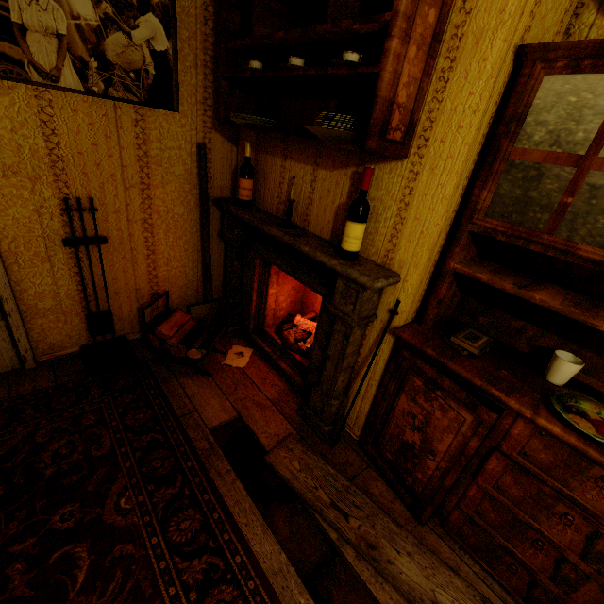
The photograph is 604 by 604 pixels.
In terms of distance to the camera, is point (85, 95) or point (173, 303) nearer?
point (85, 95)

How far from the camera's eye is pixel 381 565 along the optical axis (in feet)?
4.78

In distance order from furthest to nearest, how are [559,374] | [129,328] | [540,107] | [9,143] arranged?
[129,328] → [9,143] → [559,374] → [540,107]

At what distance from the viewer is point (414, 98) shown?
129cm

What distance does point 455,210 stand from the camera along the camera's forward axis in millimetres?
1449

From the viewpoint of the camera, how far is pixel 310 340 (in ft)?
8.57

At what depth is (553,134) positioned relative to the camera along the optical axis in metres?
1.11

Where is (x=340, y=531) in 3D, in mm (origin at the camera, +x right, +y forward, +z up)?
(199, 1571, -1196)

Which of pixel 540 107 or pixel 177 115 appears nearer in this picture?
pixel 540 107

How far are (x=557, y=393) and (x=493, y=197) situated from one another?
888 millimetres

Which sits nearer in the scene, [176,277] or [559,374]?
[559,374]

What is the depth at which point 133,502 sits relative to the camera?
155 cm

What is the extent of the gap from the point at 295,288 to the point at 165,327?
3.93 feet

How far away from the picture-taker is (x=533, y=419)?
1211 mm

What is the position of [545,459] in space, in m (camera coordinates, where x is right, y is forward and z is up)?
(1.00, 1.25, -0.65)

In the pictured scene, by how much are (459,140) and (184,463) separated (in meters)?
2.17

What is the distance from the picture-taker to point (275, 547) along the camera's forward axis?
1489 mm

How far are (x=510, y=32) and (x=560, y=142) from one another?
0.43 metres

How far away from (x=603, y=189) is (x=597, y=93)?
1.03ft

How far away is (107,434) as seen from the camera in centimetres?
185

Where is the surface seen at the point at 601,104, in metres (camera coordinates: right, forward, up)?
(1.00, 1.01, 0.66)

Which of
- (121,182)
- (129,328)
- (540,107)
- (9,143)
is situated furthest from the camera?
(129,328)

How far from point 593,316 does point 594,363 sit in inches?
17.7
